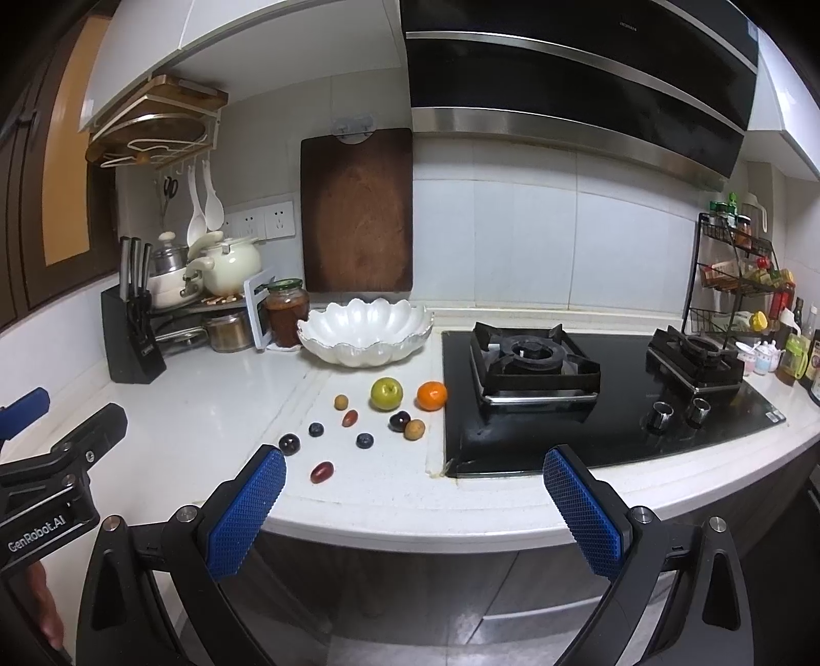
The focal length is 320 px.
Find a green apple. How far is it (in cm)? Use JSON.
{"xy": [386, 394], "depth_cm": 44.8}
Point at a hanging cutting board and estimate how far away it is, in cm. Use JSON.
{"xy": [357, 212], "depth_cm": 66.7}
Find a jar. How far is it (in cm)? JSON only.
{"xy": [286, 312], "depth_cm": 64.2}
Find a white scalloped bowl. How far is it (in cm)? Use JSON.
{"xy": [364, 332], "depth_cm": 72.7}
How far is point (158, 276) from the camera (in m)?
0.574
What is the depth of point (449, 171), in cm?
63.7
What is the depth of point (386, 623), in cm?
45.8
